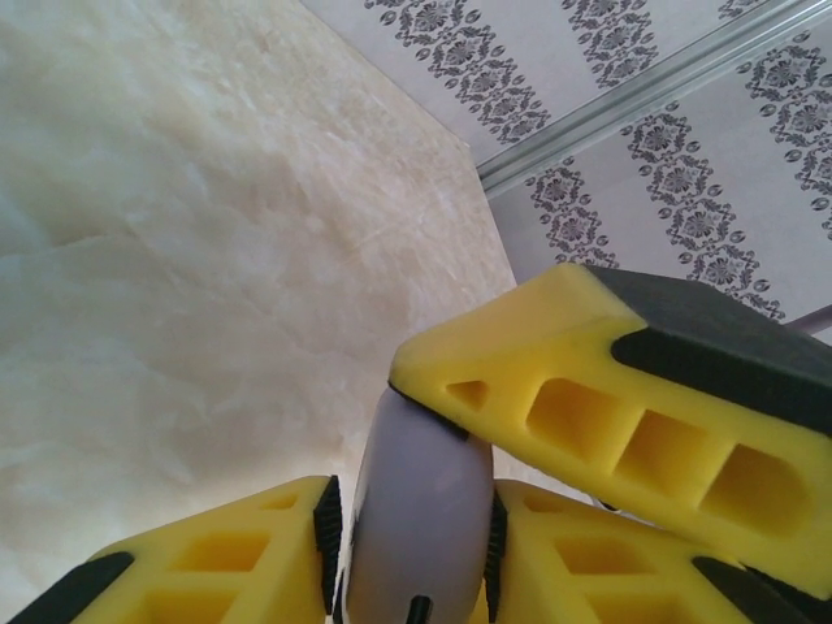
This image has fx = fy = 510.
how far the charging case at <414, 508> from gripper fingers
1 inch.
